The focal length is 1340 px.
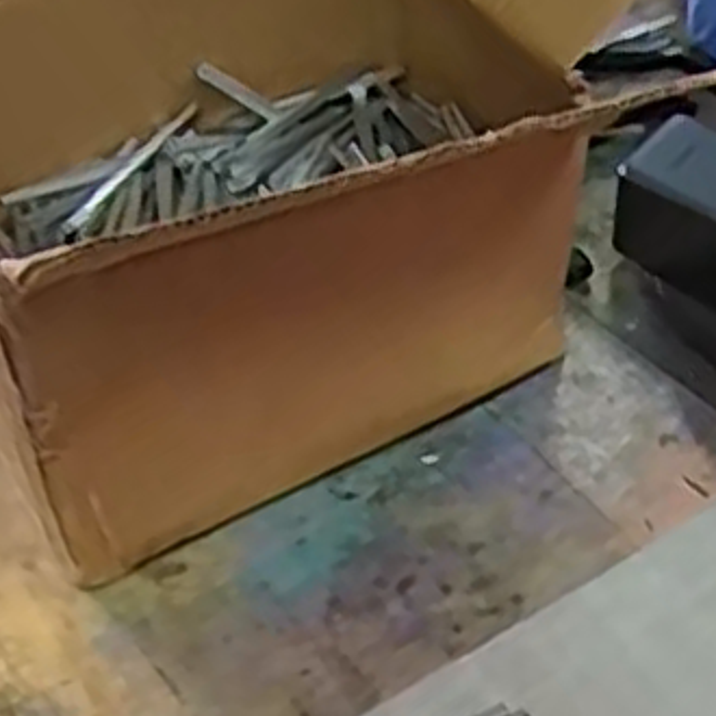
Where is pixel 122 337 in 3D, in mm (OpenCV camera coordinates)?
(-70, -6, 409)

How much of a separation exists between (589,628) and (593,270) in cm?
18.8

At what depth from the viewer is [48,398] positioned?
0.423 meters

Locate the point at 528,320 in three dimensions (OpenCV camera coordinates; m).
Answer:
(0.067, -0.015, 0.521)

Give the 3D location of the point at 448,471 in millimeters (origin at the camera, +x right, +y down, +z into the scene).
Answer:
(36, 45, 529)

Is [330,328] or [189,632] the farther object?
[189,632]

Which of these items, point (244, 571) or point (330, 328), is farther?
point (244, 571)

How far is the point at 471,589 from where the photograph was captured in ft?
1.617

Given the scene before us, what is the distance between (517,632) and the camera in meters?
0.471

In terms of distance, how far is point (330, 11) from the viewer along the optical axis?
0.580 metres

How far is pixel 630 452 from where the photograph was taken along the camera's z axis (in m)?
0.527

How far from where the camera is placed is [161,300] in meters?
0.402

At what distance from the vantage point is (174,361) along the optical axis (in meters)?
0.422

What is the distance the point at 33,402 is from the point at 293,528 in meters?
0.128

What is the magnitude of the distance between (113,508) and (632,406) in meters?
0.209

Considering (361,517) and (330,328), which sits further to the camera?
(361,517)

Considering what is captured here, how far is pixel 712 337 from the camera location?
0.568 m

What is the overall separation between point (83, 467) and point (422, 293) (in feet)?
0.409

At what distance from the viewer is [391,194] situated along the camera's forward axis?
0.410 m

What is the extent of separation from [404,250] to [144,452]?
110 millimetres
